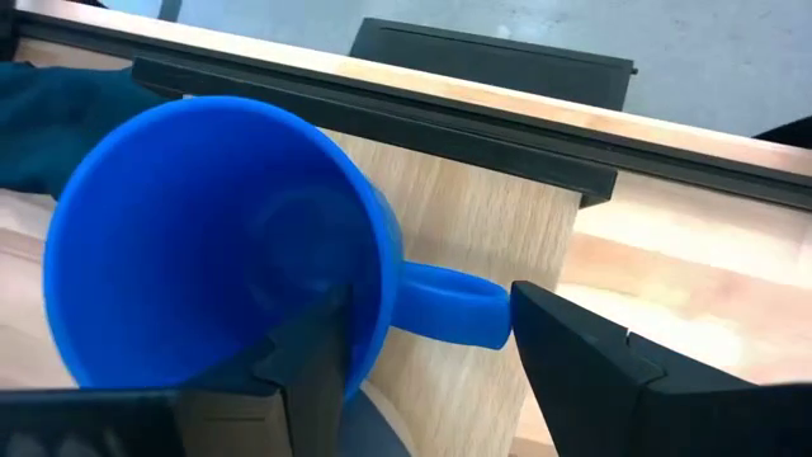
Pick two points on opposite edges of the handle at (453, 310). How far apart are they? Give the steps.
Physical size ≈ 2.1 cm
Edges: (448, 340), (461, 273)
Size in the image = √((461 - 448)² + (340 - 273)²) = 68 px
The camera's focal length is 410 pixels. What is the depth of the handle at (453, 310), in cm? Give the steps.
Depth = focal length · physical size / size in the image = 410 · 2.1 / 68 = 12.7 cm
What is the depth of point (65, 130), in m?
0.36
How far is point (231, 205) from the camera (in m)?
0.14
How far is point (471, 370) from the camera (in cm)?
18.2
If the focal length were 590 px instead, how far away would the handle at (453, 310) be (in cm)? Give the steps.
Depth = focal length · physical size / size in the image = 590 · 2.1 / 68 = 18.2 cm
